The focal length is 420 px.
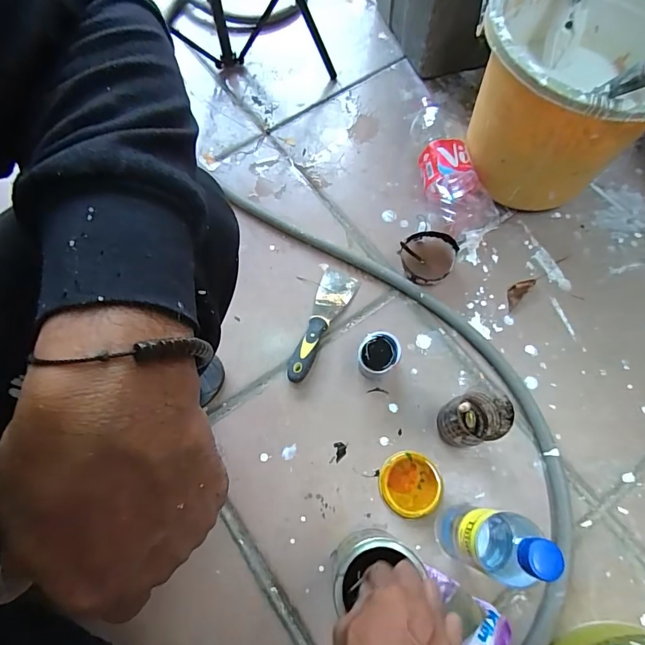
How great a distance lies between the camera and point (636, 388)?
24.24 inches

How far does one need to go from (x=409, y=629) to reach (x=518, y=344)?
0.440 metres

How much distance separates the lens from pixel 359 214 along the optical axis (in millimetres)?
732

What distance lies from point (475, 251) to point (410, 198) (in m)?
0.146

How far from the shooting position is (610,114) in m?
0.477

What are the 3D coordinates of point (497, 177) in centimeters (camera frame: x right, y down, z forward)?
(27.5, -22.9, 66.4)

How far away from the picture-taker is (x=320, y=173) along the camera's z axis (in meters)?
0.769

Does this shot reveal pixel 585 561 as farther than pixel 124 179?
Yes

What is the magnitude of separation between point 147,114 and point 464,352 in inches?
21.62

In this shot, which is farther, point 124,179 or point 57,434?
point 124,179

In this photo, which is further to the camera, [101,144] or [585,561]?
[585,561]

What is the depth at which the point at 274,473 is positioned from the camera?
1.899 ft

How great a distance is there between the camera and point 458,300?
664 mm

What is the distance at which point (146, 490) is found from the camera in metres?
0.159

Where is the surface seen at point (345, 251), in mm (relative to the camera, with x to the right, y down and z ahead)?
(38, -118, 701)

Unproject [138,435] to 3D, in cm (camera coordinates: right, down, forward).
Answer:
(-6.5, 4.0, 15.0)

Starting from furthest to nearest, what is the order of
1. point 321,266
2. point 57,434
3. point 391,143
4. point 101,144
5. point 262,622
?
point 391,143 > point 321,266 > point 262,622 > point 101,144 > point 57,434

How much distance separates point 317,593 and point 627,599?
1.256 feet

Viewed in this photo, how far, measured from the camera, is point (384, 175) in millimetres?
754

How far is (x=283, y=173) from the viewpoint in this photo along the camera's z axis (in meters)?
0.773

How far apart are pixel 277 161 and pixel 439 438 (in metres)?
0.554

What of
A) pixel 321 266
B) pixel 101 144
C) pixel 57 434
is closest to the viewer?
pixel 57 434

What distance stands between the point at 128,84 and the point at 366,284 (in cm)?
50.5
